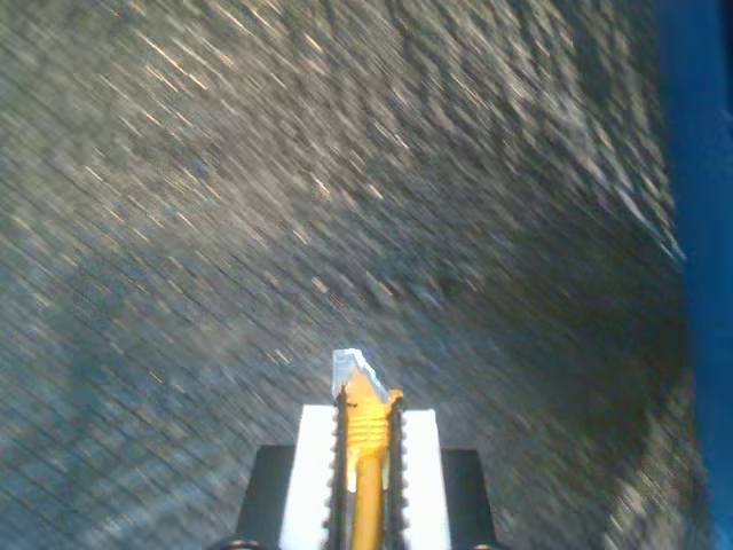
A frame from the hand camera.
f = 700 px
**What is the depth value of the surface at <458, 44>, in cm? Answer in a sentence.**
The surface at <458, 44> is at a depth of 36.0 cm.

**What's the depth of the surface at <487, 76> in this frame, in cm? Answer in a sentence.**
From the viewpoint of this photo, the surface at <487, 76> is 36.2 cm away.

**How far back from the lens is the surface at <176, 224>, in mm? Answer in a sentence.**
In camera coordinates, the surface at <176, 224> has a depth of 319 mm.

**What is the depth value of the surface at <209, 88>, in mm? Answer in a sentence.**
In camera coordinates, the surface at <209, 88> has a depth of 330 mm.

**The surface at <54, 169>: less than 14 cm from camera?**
nope

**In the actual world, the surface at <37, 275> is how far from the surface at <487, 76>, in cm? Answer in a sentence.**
Measured in 3D, the distance from the surface at <37, 275> to the surface at <487, 76> is 23.6 cm.

